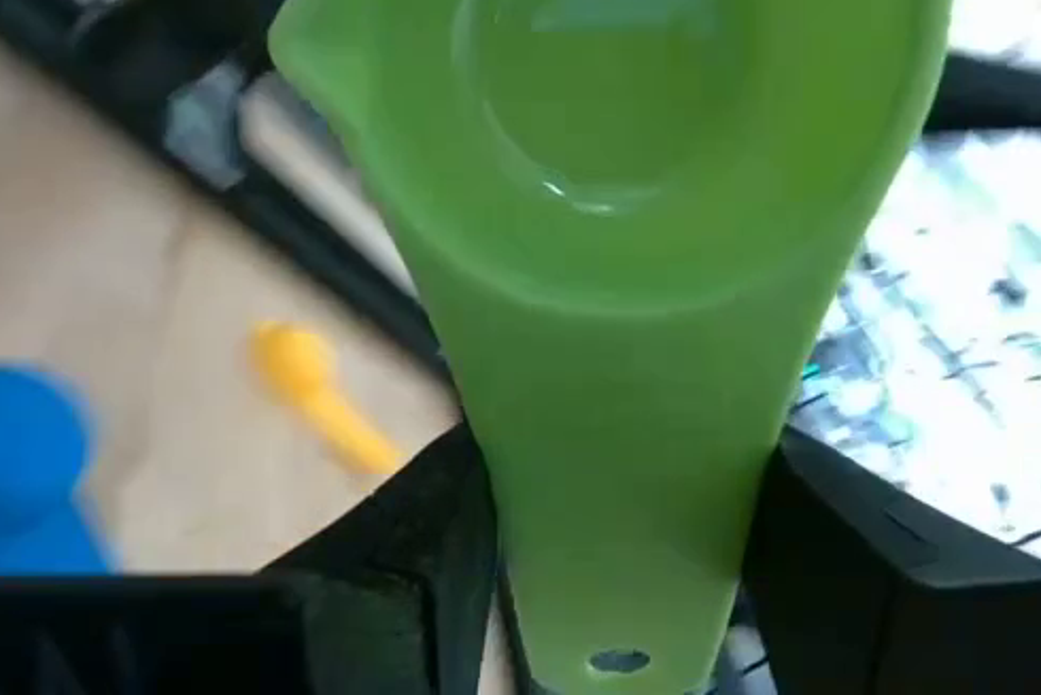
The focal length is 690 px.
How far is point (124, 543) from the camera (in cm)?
27.1
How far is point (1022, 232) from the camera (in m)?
3.277
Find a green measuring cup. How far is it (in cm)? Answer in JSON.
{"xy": [619, 164], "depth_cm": 7.7}
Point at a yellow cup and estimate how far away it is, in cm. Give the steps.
Pixel: (313, 398)
Edges: (267, 320), (371, 473)
Size in pixels = sqrt((371 - 267)^2 + (473 - 320)^2) = 185 px
Actual size: about 11.8 cm
Depth = focal length * actual size / size in pixels = 690 * 11.8 / 185 = 44.0 cm
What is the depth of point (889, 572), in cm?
5.9
